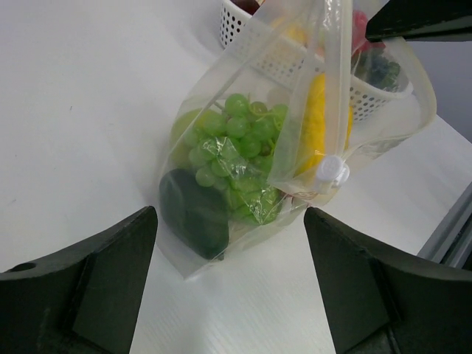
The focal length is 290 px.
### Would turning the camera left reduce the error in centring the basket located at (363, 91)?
no

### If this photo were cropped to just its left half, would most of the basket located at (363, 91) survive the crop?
no

